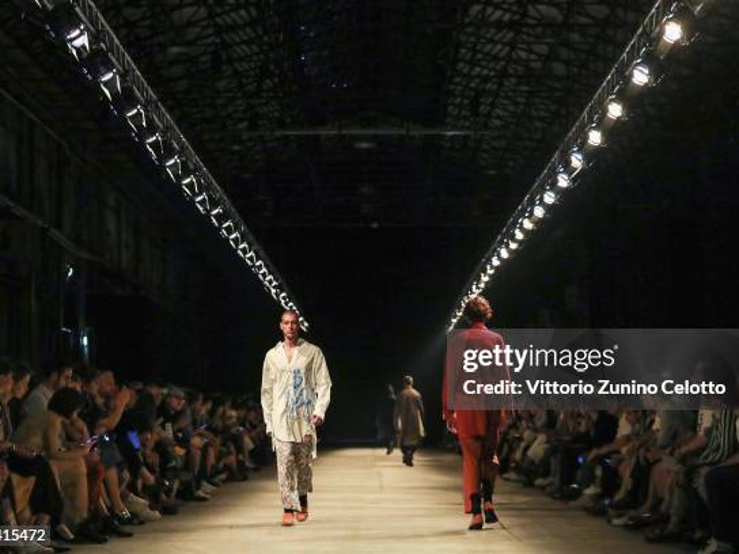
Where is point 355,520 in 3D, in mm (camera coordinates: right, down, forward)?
(-104, 1785, 10828)

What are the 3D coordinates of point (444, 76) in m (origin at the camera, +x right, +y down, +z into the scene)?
(1.25, -3.32, 24.50)

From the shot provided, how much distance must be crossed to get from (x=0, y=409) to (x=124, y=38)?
1135cm

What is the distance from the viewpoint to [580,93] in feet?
77.6

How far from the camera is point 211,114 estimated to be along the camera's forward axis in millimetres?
26318

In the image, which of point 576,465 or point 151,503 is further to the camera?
point 576,465

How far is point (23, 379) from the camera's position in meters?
10.1

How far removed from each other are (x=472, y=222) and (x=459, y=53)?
32.9 ft

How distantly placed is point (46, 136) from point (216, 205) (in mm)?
4299

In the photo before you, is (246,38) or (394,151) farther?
(394,151)

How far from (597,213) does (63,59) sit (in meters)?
13.0

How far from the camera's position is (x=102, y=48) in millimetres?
13278

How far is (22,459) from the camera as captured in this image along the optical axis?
8.74 m

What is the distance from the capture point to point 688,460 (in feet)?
31.9

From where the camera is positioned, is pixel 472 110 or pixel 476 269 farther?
pixel 476 269

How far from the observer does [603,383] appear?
72.2ft

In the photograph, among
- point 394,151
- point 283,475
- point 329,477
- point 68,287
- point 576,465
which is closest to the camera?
point 283,475

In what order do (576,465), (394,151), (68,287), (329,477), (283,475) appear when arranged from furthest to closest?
(394,151)
(68,287)
(329,477)
(576,465)
(283,475)

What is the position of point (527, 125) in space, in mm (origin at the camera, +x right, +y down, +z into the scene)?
(2999, -2870, 28026)

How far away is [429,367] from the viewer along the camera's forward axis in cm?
4128

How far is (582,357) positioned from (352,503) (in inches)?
541

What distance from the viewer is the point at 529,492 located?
15645 millimetres

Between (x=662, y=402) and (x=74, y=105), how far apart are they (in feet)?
36.1
